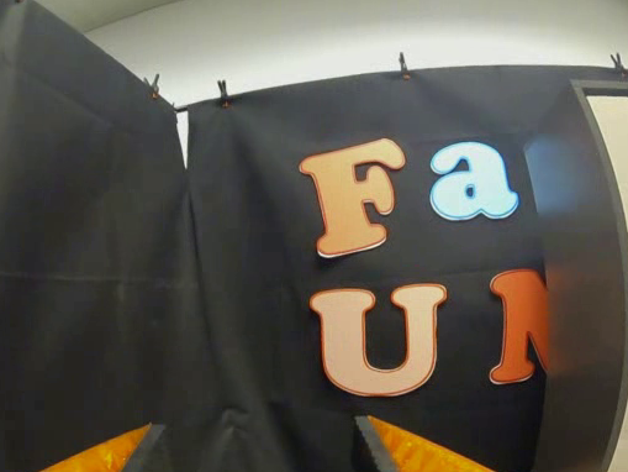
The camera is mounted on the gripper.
Which of the two, the point at (511,15) or the point at (389,360), is further from the camera?
Checking the point at (511,15) against the point at (389,360), the farther from the camera turns out to be the point at (511,15).
Find the depth of the point at (428,106). (Unit: centimeters) Roughly is fine.
The point at (428,106) has a depth from the camera of 105 cm.
Is distance camera to the point at (270,122) smaller than 57 cm? Return a boolean.
false
What's the distance from my viewpoint to the point at (28,43)? (Unit: centimeters) Roughly is fine.
Measured from the camera, the point at (28,43) is 49 cm away.
What distance is the point at (421,41) from the camera at? (Unit: centimeters) Roughly is fine.
Seen from the camera, the point at (421,41) lies at a depth of 146 cm.
How far is the point at (294,22) from where the picture was taken? (Unit: centimeters) Roughly is fine.
The point at (294,22) sits 158 cm from the camera.
Judging from the image, how far is the point at (389,360) from the point at (511,15)? (Unit: centimeters) Roughly is fine.
The point at (389,360) and the point at (511,15) are 181 cm apart.
